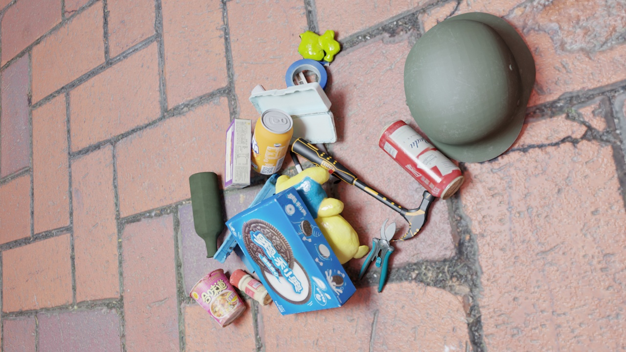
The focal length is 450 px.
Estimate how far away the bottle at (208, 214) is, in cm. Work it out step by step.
Endpoints: (201, 172), (213, 257)
Physical size: about 21.1 cm
Size in the image = sqrt((213 - 201)^2 + (257 - 172)^2) = 86 px
Distance from the camera = focal length * physical size / size in the image = 450 * 21.1 / 86 = 110.4 cm
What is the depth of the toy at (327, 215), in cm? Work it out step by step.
Endpoints: (283, 175), (360, 258)
Physical size: about 22.8 cm
Size in the image = sqrt((360 - 283)^2 + (258 - 175)^2) = 113 px
Distance from the camera = focal length * physical size / size in the image = 450 * 22.8 / 113 = 90.8 cm
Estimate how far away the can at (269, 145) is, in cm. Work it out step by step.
Endpoints: (281, 110), (260, 173)
Physical size: about 14.5 cm
Size in the image = sqrt((281 - 260)^2 + (173 - 110)^2) = 66 px
Distance from the camera = focal length * physical size / size in the image = 450 * 14.5 / 66 = 98.9 cm
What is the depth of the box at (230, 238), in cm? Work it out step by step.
Endpoints: (277, 173), (250, 272)
Physical size: about 23.3 cm
Size in the image = sqrt((277 - 250)^2 + (272 - 173)^2) = 103 px
Distance from the camera = focal length * physical size / size in the image = 450 * 23.3 / 103 = 101.8 cm
